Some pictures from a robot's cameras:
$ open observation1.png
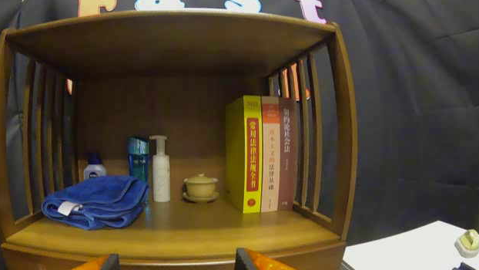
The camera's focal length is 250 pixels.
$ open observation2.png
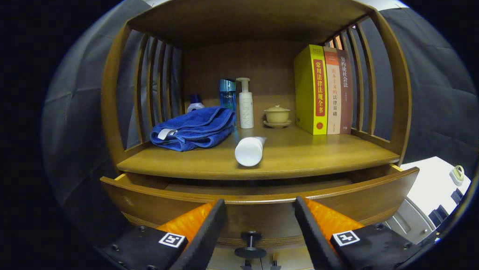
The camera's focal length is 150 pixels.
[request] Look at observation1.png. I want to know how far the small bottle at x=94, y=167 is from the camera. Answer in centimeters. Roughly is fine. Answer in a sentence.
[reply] The z-distance from the camera to the small bottle at x=94, y=167 is 54 cm.
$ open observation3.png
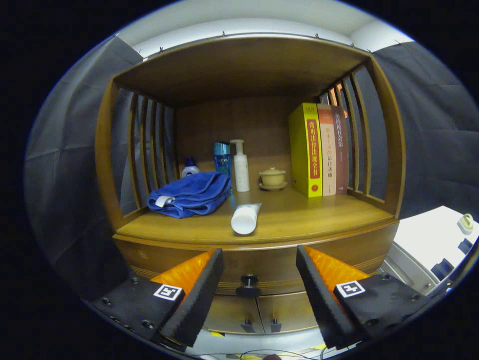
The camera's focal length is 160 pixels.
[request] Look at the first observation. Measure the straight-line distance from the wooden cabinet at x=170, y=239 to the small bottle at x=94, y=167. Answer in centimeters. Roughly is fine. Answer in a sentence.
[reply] The small bottle at x=94, y=167 lies at a distance from the wooden cabinet at x=170, y=239 of about 33 cm.
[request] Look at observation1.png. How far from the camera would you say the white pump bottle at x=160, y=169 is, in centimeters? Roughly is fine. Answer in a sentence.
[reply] Seen from the camera, the white pump bottle at x=160, y=169 lies at a depth of 61 cm.
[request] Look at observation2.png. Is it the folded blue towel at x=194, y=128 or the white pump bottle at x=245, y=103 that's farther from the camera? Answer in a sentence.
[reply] As for the folded blue towel at x=194, y=128 and the white pump bottle at x=245, y=103, the farther away is the white pump bottle.
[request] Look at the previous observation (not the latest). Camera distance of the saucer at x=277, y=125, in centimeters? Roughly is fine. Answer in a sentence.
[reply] Seen from the camera, the saucer at x=277, y=125 lies at a depth of 44 cm.
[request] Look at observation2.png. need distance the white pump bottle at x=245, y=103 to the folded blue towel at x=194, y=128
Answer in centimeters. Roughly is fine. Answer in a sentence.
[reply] The folded blue towel at x=194, y=128 lies at a distance from the white pump bottle at x=245, y=103 of about 21 cm.
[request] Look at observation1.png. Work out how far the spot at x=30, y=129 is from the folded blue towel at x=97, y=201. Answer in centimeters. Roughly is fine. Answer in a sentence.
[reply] The distance from the spot at x=30, y=129 to the folded blue towel at x=97, y=201 is 23 cm.
